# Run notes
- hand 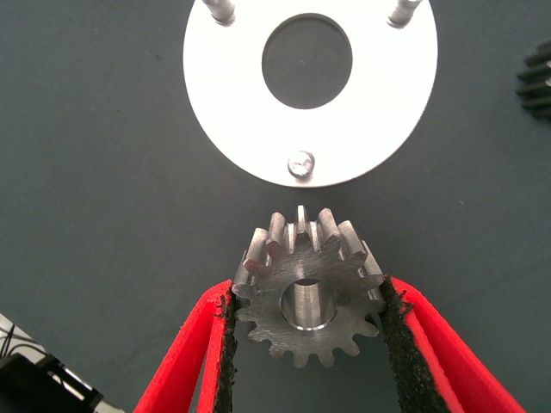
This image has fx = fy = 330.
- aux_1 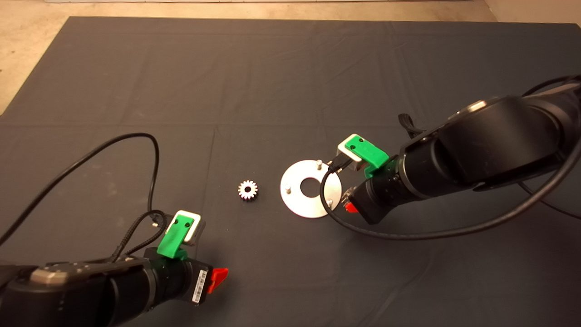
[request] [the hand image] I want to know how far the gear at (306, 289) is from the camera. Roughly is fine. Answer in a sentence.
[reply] From the lens, the gear at (306, 289) is about 10 cm away.
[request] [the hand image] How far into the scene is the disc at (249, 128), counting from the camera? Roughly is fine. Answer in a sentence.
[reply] The disc at (249, 128) has a depth from the camera of 18 cm.
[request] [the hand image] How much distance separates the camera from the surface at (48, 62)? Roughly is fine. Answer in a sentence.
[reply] The distance between the lens and the surface at (48, 62) is 19 cm.
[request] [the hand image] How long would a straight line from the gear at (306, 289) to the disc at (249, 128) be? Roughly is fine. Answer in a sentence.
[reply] The disc at (249, 128) lies at a distance from the gear at (306, 289) of about 11 cm.
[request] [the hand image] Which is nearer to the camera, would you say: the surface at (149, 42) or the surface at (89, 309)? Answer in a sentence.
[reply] Of the surface at (149, 42) and the surface at (89, 309), the shallower in depth is the surface at (149, 42).
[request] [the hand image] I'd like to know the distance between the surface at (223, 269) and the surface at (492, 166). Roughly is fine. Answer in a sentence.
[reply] The distance from the surface at (223, 269) to the surface at (492, 166) is 17 cm.
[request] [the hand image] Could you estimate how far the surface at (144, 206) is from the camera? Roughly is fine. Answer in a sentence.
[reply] Seen from the camera, the surface at (144, 206) lies at a depth of 20 cm.
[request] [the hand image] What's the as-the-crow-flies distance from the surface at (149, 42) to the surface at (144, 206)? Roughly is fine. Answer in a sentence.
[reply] Going straight from the surface at (149, 42) to the surface at (144, 206) covers 9 cm.
